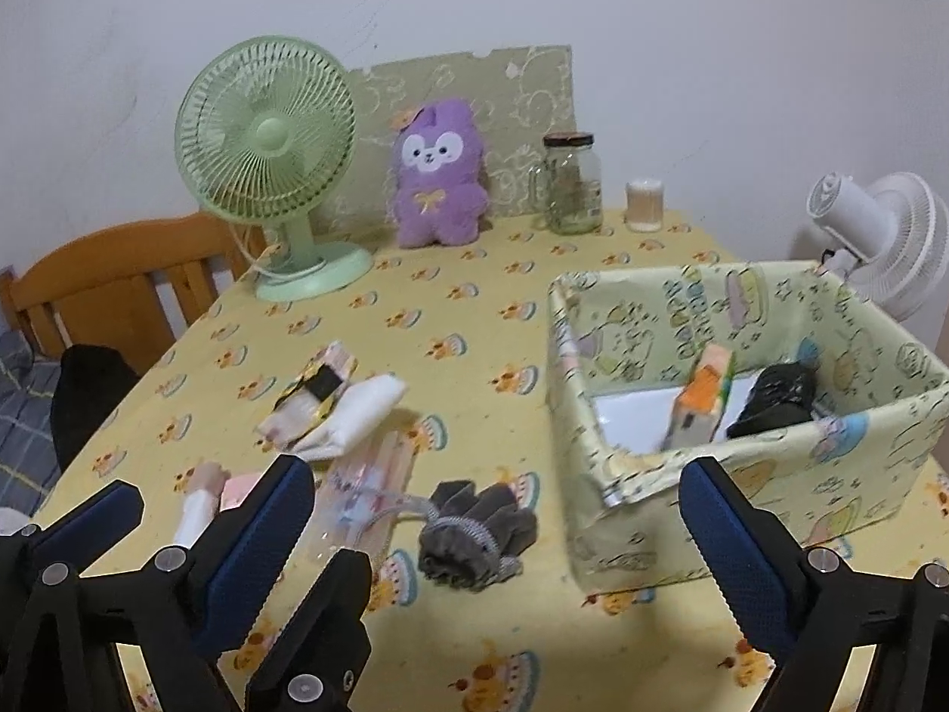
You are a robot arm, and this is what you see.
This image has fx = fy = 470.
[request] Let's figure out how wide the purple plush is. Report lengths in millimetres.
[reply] 125
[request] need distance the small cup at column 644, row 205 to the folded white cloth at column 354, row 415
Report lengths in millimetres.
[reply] 514
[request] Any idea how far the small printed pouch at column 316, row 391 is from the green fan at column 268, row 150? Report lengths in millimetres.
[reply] 301
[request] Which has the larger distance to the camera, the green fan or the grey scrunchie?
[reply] green fan
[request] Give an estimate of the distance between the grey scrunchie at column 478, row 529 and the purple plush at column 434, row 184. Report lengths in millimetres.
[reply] 517
